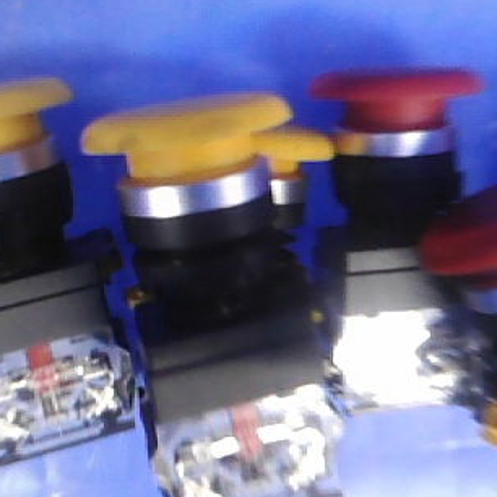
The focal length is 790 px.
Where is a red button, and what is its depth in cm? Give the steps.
Pixel: (393, 99)
Edge pixels: (396, 70), (398, 130)
Size in the image = √((398 − 396)² + (130 − 70)²) = 60 px
True size ≈ 1.3 cm
Depth = focal length × true size / size in the image = 790 × 1.3 / 60 = 17.1 cm
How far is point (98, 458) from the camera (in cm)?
20.2
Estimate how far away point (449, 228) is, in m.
0.17
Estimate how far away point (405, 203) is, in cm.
17.8
